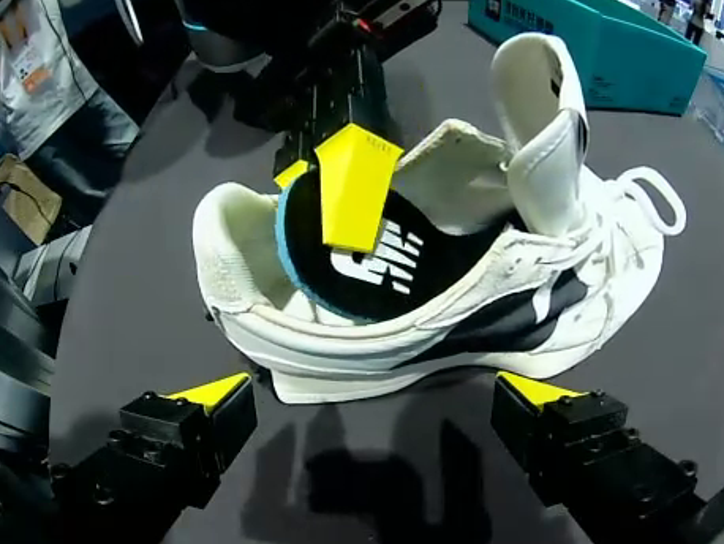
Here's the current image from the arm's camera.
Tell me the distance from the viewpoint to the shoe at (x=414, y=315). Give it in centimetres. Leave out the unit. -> 10.9
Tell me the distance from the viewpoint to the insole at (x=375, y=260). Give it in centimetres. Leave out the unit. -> 12.1
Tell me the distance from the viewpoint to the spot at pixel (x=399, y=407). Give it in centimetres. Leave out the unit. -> 18.2
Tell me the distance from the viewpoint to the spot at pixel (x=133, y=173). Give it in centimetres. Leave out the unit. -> 34.5
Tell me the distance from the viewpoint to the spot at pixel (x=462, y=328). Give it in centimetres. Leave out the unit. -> 12.1
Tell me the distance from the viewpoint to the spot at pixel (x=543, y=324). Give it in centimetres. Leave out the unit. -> 14.6
